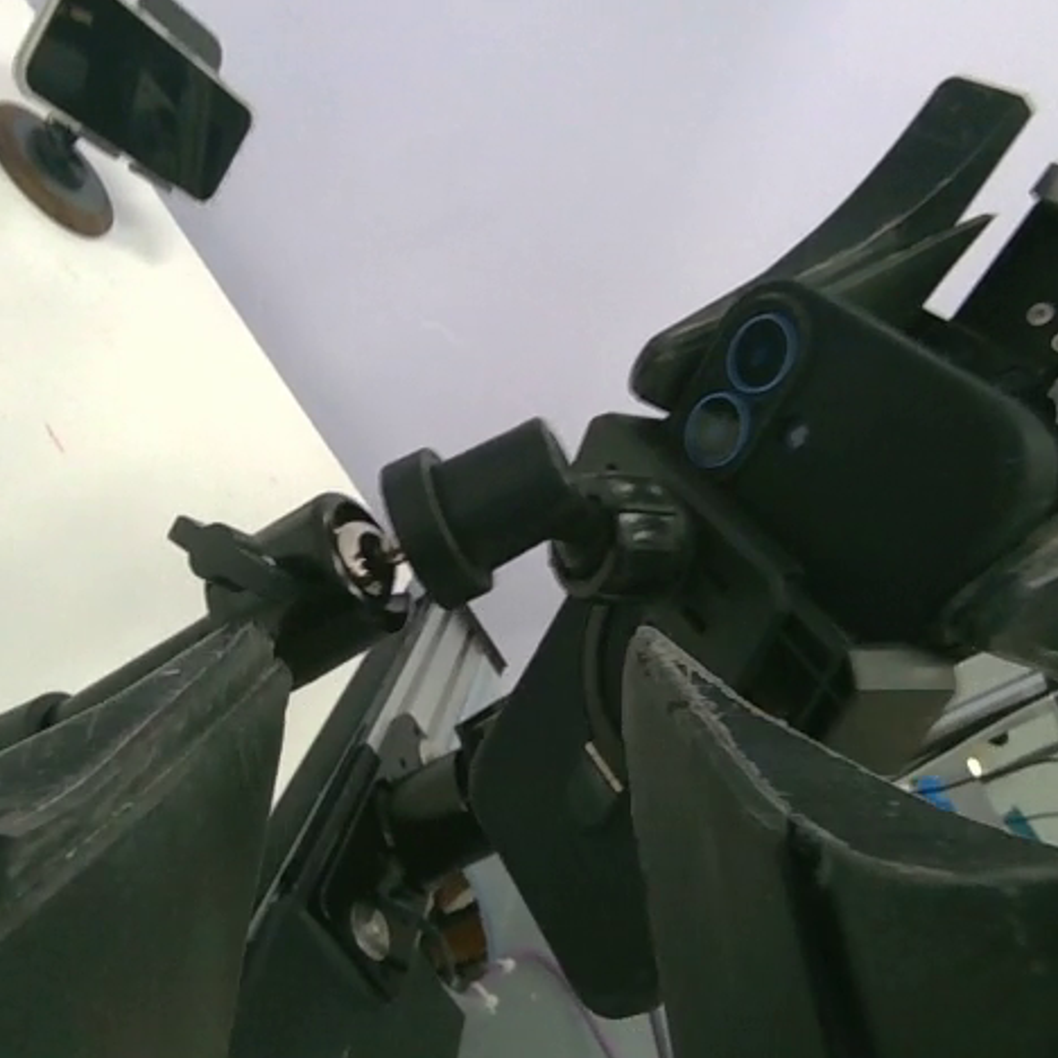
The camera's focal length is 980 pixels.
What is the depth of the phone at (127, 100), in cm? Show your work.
Real size ≈ 7.4 cm
Edge pixels: (97, 143), (172, 38)
Size in the image = √((172 - 97)² + (143 - 38)²) = 129 px
Distance from the camera = focal length · real size / size in the image = 980 · 7.4 / 129 = 56.2 cm
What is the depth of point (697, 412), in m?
0.199
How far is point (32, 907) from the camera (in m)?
0.069
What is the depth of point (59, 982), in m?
0.074
